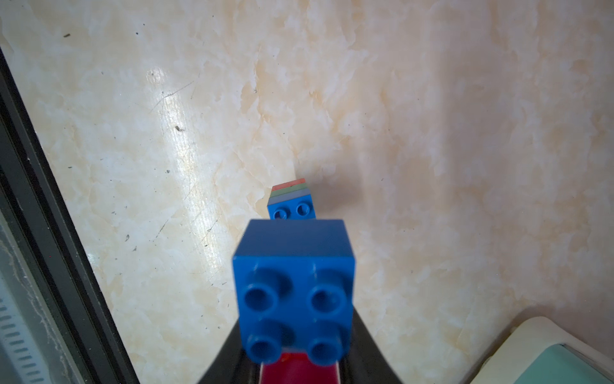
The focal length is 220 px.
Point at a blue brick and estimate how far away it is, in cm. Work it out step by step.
Pixel: (295, 208)
Opposite edges: (269, 216), (313, 206)
Size in the image = √((313 − 269)² + (216 − 206)²) = 45 px
Actual size ≈ 3.1 cm
Distance from the camera = focal length × actual size / size in the image = 220 × 3.1 / 45 = 15.2 cm
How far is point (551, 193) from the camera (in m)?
0.262
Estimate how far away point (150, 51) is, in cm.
21.1
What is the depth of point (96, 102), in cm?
21.8
